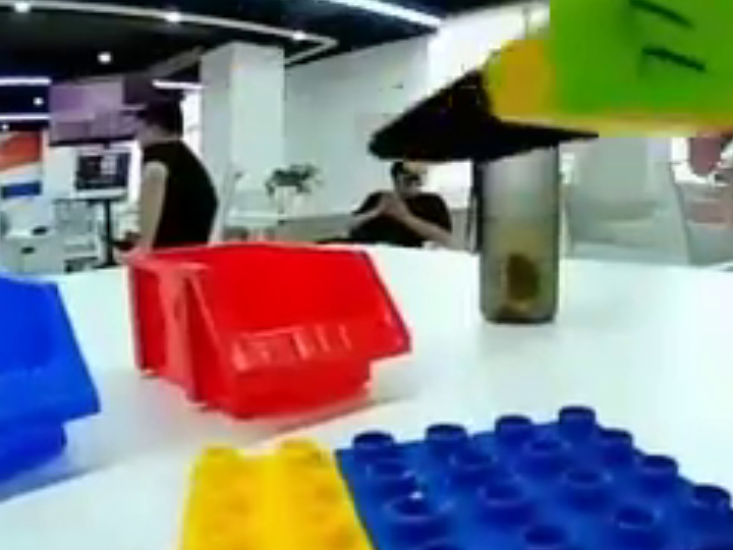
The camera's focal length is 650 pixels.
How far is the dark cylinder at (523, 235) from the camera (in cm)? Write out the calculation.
Actual span ≈ 6.9 cm
Edge pixels: (477, 235), (557, 235)
Span in the image = 557 - 477 = 80 px
Depth = focal length × actual span / span in the image = 650 × 6.9 / 80 = 56.1 cm
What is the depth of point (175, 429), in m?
0.306
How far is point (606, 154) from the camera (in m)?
1.591
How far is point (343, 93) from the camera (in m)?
5.798
